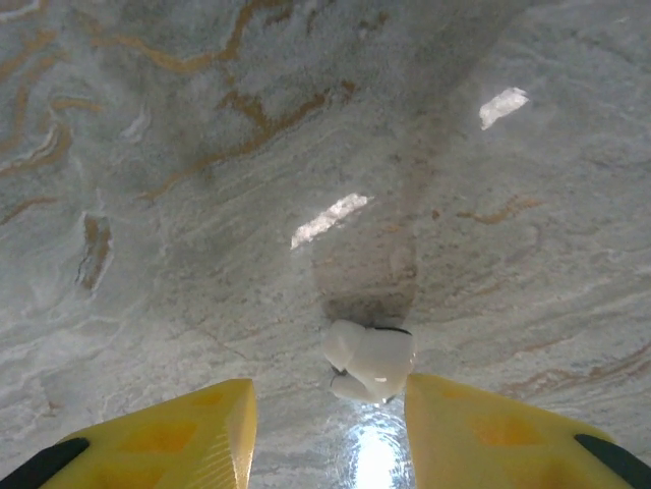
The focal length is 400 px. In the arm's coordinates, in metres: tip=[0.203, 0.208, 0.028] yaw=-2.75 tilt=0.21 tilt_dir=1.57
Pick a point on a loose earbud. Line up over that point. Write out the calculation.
Loose earbud: at (369, 360)
Going straight down, the gripper lands at: (333, 368)
Gap right in the picture ≈ 0.009 m
Gap up in the picture ≈ 0.006 m
Picture right, in the arm's axes = (cos(yaw), sin(yaw)) = (cos(-2.75), sin(-2.75)) = (-0.924, -0.382)
Picture up, in the arm's axes = (-sin(yaw), cos(yaw)) = (0.382, -0.924)
Move = gap right × picture right + gap up × picture up = 0.009 × (-0.924, -0.382) + 0.006 × (0.382, -0.924) = (-0.006, -0.009) m
Goal = tip + move = (0.203, 0.208) + (-0.006, -0.009) = (0.197, 0.199) m
Length of the move = √((-0.006)² + (-0.009)²) = 0.011 m
Lined up before the move (within 0.02 m)? 0.011 < 0.02, so yes
